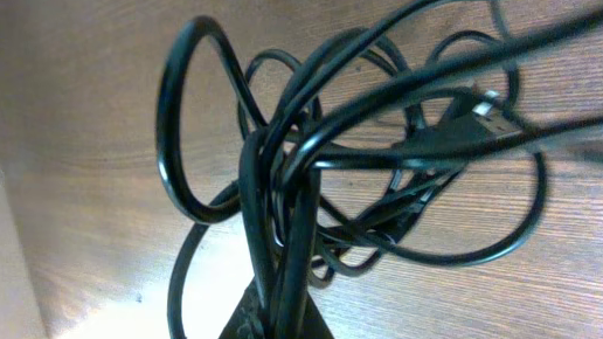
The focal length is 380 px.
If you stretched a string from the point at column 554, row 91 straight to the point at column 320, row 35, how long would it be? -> 15.3 cm
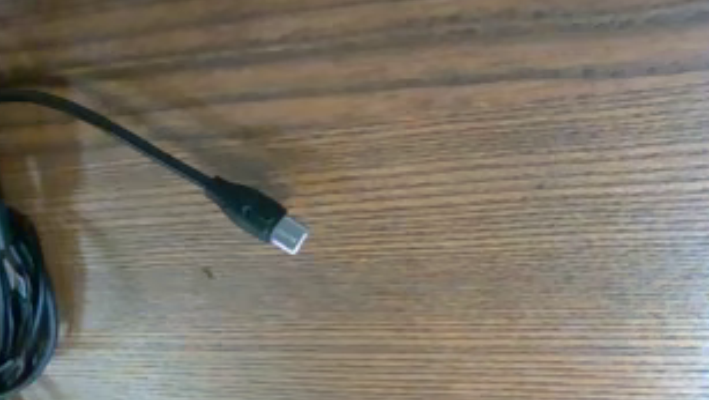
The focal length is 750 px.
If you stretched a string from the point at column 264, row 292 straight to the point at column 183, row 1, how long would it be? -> 8.5 cm
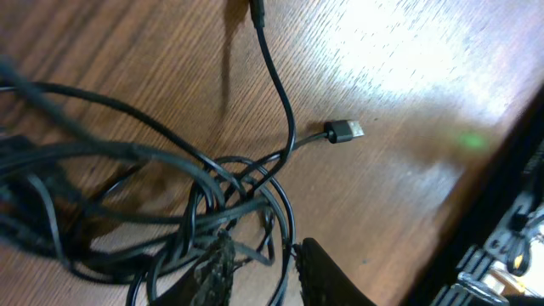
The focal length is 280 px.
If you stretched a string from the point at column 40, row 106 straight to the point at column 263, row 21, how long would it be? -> 11.5 cm
